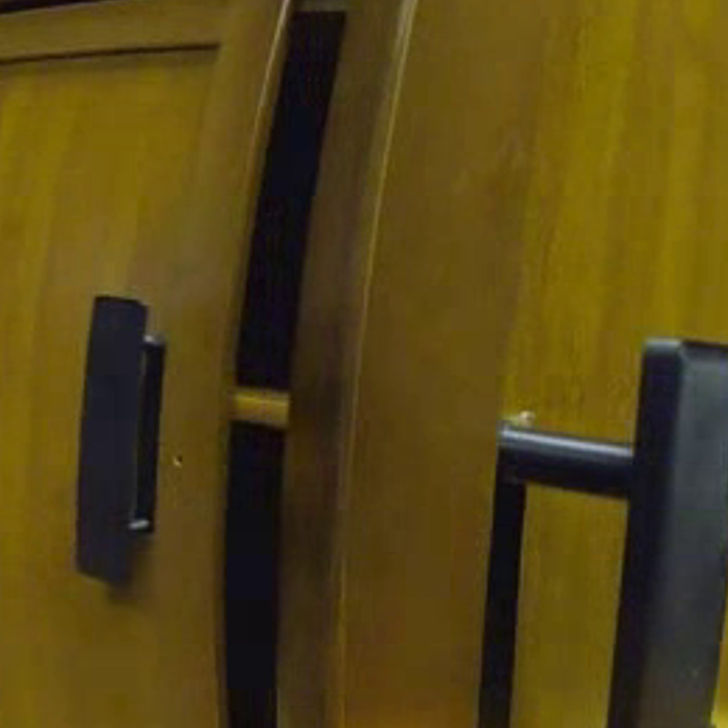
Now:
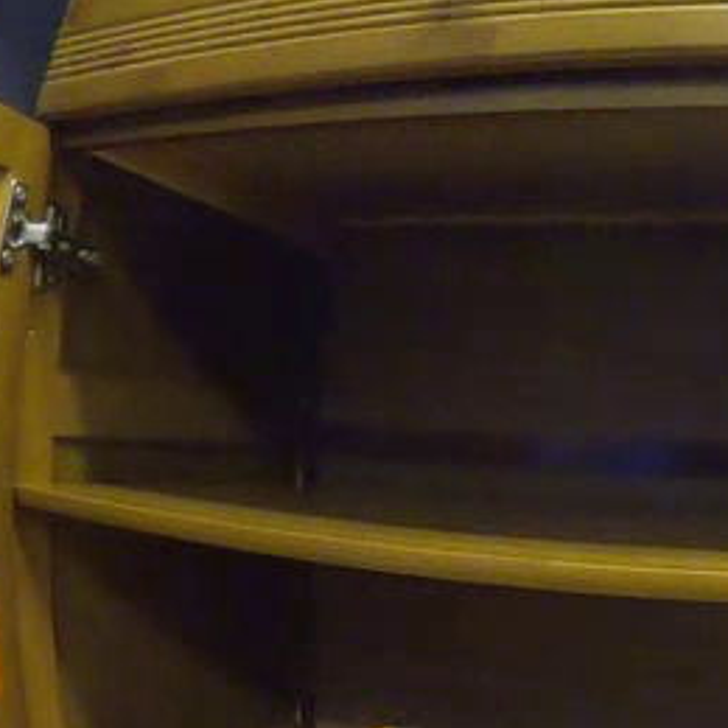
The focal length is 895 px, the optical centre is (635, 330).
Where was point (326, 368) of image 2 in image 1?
hidden
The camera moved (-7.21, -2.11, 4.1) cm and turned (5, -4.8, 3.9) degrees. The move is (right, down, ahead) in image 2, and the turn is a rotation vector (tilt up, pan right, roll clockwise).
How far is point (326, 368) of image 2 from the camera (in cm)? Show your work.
Match in image 1: hidden, so can't triangulate
Estimated depth ~ 71.3 cm
